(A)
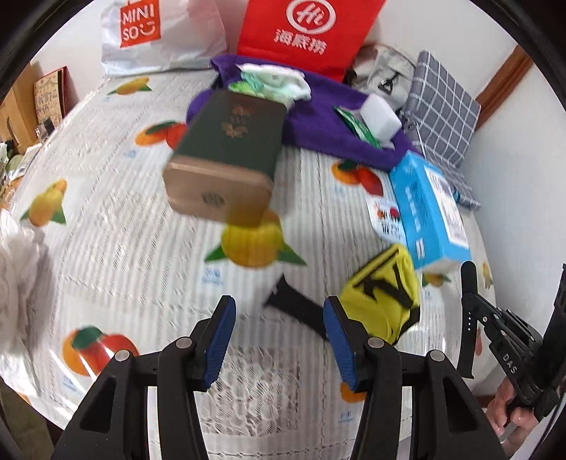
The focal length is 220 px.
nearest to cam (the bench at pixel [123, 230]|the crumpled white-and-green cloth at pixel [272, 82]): The bench
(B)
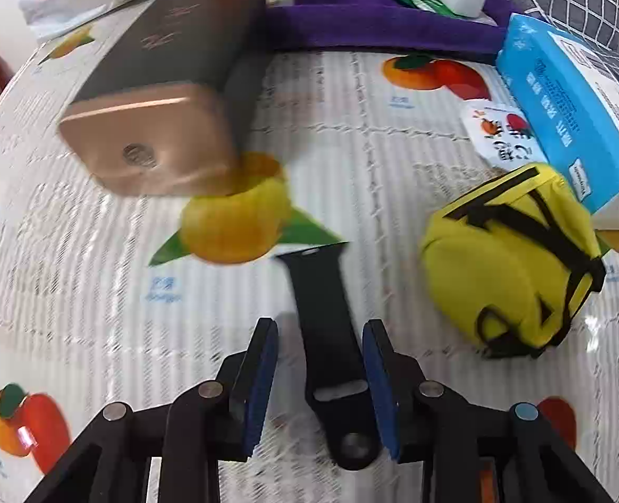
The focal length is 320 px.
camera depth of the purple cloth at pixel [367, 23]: 17.9 centimetres
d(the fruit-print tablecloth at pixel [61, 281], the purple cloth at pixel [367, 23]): 24.7 centimetres
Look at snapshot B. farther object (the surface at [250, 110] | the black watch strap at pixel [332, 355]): The surface at [250, 110]
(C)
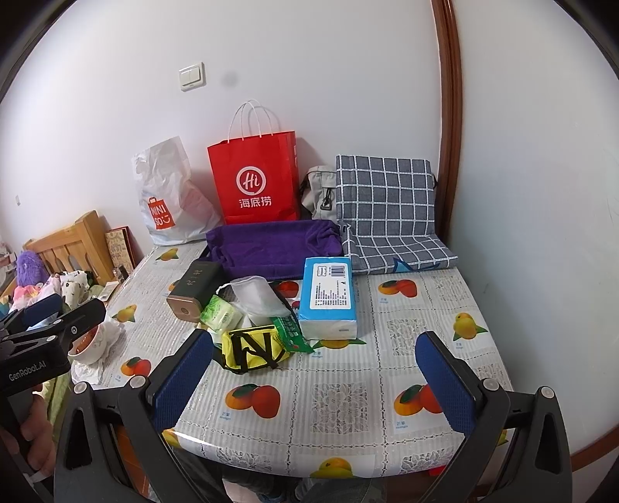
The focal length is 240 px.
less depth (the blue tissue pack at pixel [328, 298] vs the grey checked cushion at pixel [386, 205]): The blue tissue pack
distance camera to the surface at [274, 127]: 63.7 centimetres
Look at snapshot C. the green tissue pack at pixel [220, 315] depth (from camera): 37.6 centimetres
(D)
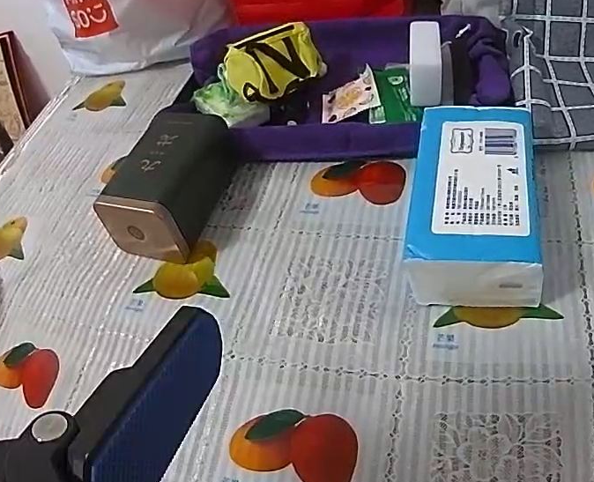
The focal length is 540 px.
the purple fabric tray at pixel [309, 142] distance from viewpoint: 48.8 centimetres
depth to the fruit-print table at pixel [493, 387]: 32.4 centimetres
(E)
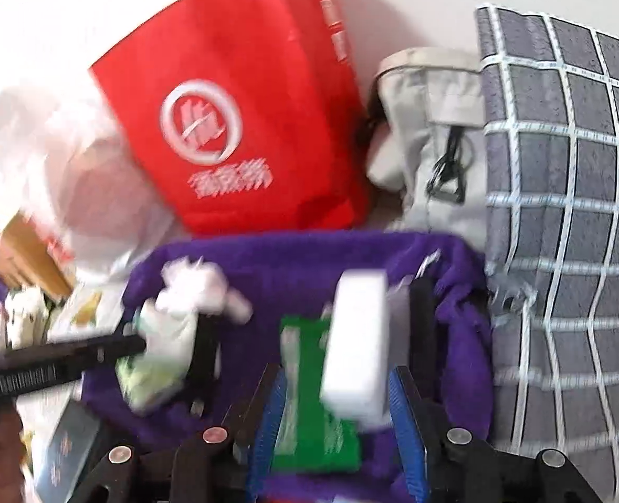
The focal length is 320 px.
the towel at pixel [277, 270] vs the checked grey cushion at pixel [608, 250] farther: The towel
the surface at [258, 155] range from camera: 28.1 centimetres
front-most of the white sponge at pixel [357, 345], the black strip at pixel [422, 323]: The white sponge
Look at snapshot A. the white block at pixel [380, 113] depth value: 27.5 centimetres
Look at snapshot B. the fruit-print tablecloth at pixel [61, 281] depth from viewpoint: 13.5 centimetres
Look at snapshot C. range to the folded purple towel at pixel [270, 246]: 61.9 centimetres
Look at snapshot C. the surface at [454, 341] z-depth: 35.2 centimetres
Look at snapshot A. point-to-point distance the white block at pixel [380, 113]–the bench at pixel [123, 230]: 38.0 centimetres
